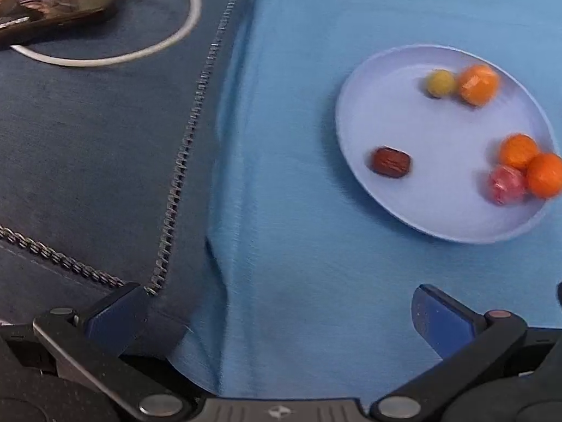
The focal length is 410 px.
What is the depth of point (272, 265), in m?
0.286
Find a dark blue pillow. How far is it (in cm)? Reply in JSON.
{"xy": [77, 130], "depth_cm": 19.8}
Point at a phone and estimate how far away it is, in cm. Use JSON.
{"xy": [28, 7], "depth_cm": 20.1}
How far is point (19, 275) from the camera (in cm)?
16.1
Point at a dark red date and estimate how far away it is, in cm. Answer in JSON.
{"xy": [390, 161], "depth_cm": 30.6}
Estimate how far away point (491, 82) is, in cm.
32.4
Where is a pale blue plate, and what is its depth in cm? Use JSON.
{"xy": [382, 119], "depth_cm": 33.7}
